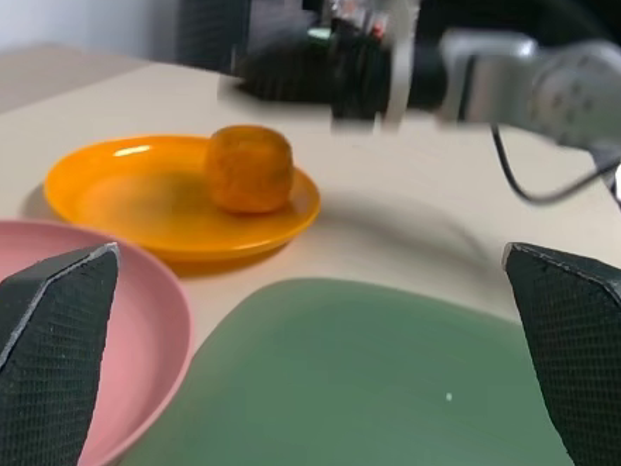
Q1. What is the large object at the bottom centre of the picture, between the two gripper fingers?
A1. A green plate

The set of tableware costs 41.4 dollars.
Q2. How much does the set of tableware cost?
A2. The set of tableware costs 41.4 dollars.

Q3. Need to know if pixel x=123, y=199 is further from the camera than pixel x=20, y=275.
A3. yep

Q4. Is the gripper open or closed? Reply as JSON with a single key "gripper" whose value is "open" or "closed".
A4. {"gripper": "open"}

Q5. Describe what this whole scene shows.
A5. A pale tabletop holds a pink, a green and an orange plate, with a rounded orange object resting on the orange one. A blurry black and grey robotic-looking device with a cable reaches in from the upper right. Dark, textured gripper fingers frame the view on the left and right.

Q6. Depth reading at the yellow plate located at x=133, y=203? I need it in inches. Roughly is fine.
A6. 16 in

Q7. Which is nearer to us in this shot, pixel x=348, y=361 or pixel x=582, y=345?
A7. pixel x=582, y=345

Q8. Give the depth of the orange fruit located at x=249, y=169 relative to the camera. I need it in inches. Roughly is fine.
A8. 15 in

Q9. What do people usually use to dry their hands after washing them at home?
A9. A towel

